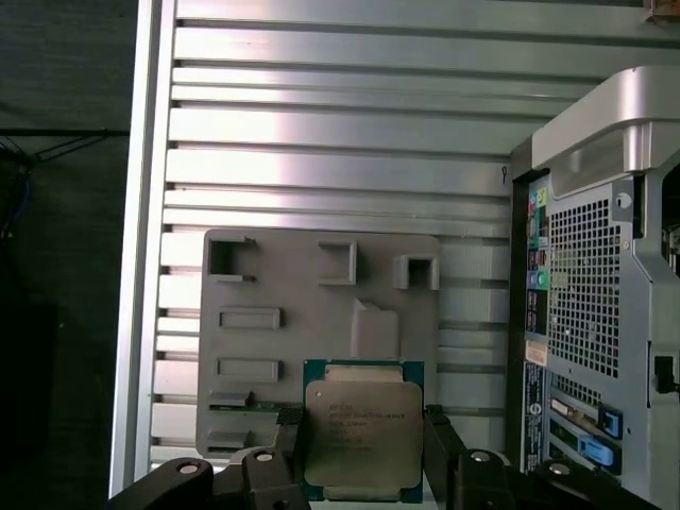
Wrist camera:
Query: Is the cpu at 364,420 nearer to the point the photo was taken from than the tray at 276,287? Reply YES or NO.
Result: YES
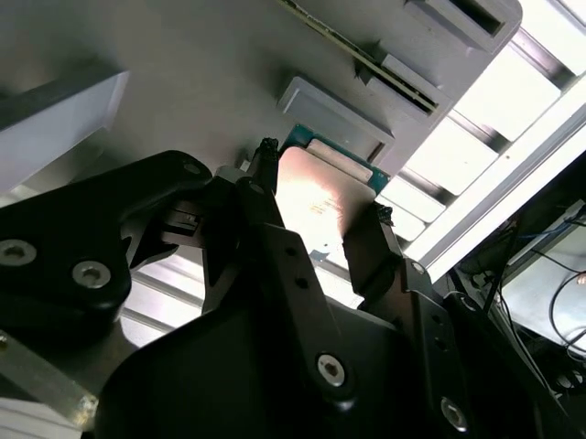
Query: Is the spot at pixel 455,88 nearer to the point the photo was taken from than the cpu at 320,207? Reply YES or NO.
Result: NO
